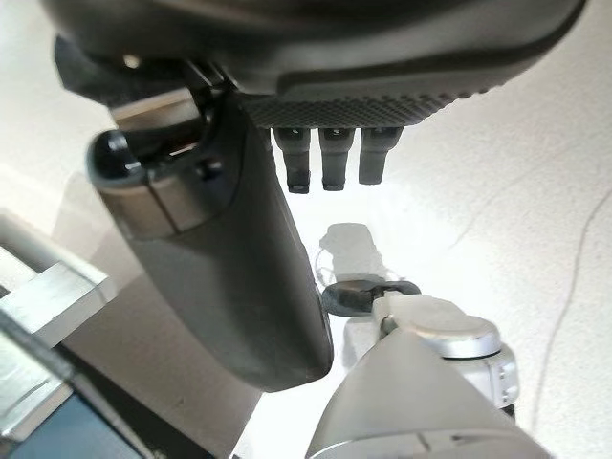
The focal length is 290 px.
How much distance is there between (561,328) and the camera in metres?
0.559

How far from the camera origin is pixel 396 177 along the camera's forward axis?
63.3cm

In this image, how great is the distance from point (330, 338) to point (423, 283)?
1.778ft

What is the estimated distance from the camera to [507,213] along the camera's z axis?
58.5 cm

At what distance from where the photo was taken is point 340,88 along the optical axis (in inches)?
2.45

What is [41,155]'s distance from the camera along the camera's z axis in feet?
2.580

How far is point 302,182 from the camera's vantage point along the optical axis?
0.164 m

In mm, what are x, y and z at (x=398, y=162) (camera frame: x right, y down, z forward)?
(208, -168, 635)

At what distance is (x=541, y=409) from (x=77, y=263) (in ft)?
2.536

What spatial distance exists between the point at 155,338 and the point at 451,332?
63.5 cm

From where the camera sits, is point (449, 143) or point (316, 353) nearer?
point (316, 353)

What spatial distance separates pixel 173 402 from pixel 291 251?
0.722 m

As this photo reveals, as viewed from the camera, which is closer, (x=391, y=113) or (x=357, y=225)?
(x=391, y=113)

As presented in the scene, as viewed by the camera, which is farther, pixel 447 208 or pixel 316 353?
pixel 447 208

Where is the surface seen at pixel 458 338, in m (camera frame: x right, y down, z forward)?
(0.126, 0.081, 0.236)

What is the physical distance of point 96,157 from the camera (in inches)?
2.08

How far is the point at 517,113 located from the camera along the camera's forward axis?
0.602 meters
